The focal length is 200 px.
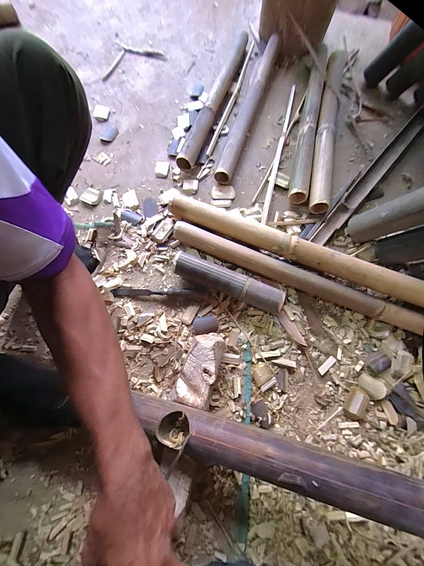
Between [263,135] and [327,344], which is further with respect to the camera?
[263,135]

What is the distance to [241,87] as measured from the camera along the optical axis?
70.0cm

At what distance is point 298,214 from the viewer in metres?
0.56

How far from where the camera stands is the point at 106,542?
19.1cm

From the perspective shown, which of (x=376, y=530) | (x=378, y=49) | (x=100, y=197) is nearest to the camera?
(x=376, y=530)

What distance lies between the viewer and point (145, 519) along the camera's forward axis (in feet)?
0.68

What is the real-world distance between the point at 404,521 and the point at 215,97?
1008 mm

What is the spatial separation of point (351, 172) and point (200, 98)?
1.825ft

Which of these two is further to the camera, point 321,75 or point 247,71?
point 247,71

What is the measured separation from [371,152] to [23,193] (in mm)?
840

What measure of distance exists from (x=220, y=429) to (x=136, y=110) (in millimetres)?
939

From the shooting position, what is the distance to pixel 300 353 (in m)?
0.46

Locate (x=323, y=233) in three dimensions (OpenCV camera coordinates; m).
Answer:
(0.295, -0.131, 0.528)

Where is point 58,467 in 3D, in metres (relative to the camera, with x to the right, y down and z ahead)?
(-0.309, 0.372, 0.402)

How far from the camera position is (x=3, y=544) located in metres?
0.37

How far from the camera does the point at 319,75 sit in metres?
0.61

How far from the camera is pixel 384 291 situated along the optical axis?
1.453 feet

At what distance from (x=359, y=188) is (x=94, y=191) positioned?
0.75 meters

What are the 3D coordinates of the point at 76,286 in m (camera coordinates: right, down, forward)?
(-0.162, 0.004, 0.240)

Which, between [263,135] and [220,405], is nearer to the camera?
[220,405]

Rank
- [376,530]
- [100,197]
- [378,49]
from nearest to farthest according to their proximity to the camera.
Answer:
1. [376,530]
2. [100,197]
3. [378,49]

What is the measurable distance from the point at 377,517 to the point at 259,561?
0.798 ft

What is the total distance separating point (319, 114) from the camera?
599 mm
